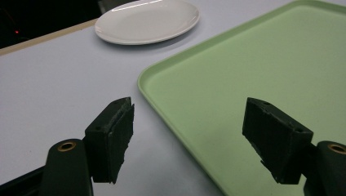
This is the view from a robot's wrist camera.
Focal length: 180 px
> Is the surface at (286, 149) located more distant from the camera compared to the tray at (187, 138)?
no
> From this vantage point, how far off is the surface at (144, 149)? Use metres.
Approximately 0.178 m.
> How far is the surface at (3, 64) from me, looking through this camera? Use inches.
12.3 in from the camera.
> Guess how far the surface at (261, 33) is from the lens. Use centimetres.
I'd estimate 29.4 cm.
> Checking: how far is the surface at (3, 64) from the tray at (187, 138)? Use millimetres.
360 mm or so.
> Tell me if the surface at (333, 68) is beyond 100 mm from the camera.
yes
